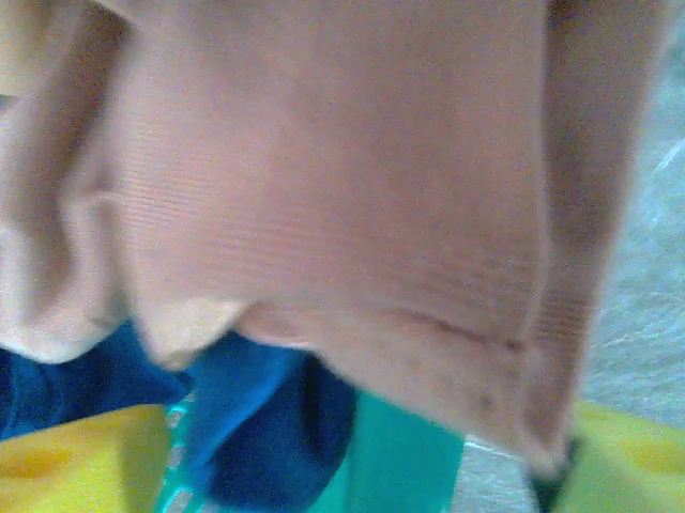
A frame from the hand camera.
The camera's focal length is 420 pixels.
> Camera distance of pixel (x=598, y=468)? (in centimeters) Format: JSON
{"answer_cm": 7.0}
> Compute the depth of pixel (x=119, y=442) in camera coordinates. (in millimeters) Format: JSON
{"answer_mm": 80}
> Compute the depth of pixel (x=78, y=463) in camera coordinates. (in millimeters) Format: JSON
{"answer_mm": 71}
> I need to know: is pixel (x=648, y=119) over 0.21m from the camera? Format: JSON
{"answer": false}
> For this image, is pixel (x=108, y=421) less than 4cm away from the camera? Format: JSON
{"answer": false}
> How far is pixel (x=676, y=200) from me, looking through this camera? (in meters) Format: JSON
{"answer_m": 0.127}
